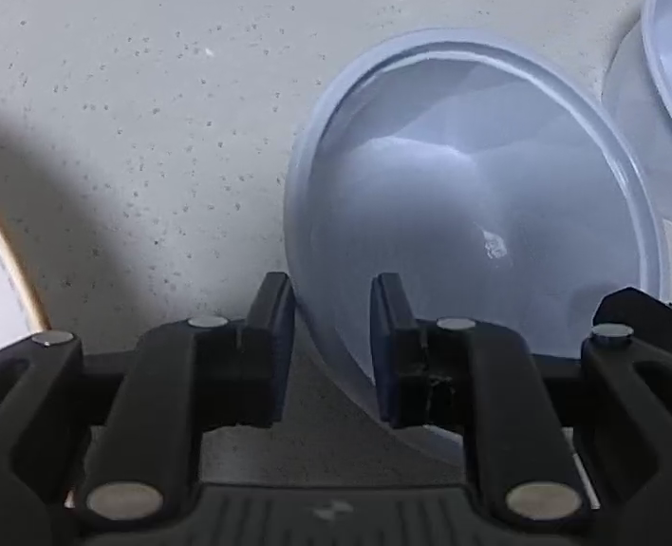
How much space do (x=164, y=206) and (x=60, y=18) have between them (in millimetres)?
74

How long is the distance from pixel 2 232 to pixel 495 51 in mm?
141

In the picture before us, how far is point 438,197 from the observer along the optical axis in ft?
0.718

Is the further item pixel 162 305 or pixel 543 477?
pixel 162 305

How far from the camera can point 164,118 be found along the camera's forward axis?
0.213 m

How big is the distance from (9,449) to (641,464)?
0.070m

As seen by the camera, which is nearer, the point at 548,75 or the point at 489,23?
the point at 548,75

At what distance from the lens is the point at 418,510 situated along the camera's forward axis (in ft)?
0.214

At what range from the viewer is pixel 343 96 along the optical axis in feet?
0.580

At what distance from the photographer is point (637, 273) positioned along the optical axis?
8.06 inches

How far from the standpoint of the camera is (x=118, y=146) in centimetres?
20.5

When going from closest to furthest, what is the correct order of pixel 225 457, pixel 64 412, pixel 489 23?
pixel 64 412 → pixel 225 457 → pixel 489 23

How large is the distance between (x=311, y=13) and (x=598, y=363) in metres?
0.187

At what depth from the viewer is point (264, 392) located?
0.108 meters

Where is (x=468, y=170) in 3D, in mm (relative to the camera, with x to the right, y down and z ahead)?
(42, -32, 221)

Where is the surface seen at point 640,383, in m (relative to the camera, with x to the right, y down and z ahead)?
(0.041, 0.016, 0.090)

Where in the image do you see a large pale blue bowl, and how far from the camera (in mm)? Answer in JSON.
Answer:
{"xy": [471, 176], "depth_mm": 221}

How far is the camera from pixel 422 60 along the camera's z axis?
0.618 ft
